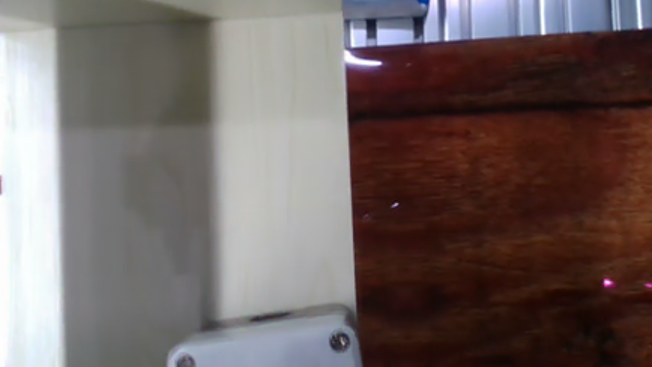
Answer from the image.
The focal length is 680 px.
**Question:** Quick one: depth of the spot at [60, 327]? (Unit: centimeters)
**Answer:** Roughly 31.3cm from the viewpoint.

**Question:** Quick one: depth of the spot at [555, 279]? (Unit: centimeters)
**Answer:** Roughly 57.2cm from the viewpoint.

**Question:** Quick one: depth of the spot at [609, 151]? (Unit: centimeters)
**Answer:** Roughly 57.8cm from the viewpoint.

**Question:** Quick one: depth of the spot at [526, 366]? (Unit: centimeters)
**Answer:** Roughly 56.7cm from the viewpoint.

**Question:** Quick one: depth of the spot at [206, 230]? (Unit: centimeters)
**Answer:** Roughly 31.4cm from the viewpoint.

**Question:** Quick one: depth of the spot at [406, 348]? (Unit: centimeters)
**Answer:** Roughly 56.8cm from the viewpoint.

